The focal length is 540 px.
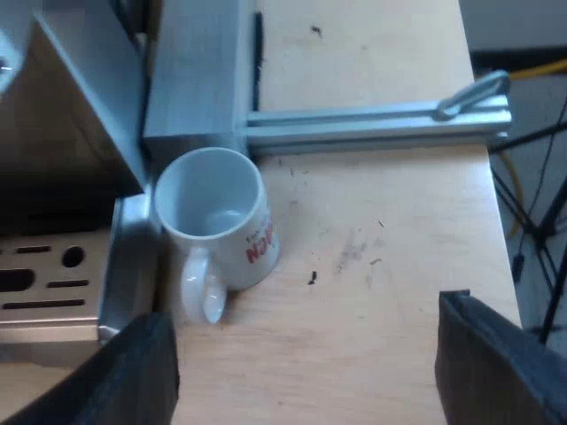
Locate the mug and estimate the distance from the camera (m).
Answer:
[217, 217], 0.468 m

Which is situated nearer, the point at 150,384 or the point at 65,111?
the point at 150,384

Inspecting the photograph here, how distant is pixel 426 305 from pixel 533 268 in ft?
3.168

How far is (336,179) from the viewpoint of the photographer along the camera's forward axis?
514mm

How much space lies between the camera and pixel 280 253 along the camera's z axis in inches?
18.93

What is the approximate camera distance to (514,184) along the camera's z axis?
1415 mm

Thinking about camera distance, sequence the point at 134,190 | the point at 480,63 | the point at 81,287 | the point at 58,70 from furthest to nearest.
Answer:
the point at 480,63 → the point at 134,190 → the point at 81,287 → the point at 58,70

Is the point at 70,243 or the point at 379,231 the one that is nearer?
the point at 70,243

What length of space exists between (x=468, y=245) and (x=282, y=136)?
0.194m

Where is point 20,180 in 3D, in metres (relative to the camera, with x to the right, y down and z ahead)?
(-0.224, -0.035, 0.452)

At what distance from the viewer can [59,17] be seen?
0.340 metres

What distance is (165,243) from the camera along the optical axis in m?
0.498

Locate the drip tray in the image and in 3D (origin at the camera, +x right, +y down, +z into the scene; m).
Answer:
[52, 283], at (-0.185, 0.048, 0.424)

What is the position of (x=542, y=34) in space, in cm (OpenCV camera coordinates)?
(67.7, -50.6, 147.1)

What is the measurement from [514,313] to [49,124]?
1.249ft

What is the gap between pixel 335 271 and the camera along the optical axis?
18.38 inches

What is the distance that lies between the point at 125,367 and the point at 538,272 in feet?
4.410

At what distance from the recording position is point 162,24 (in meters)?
0.535

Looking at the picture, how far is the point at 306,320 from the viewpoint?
1.465 feet
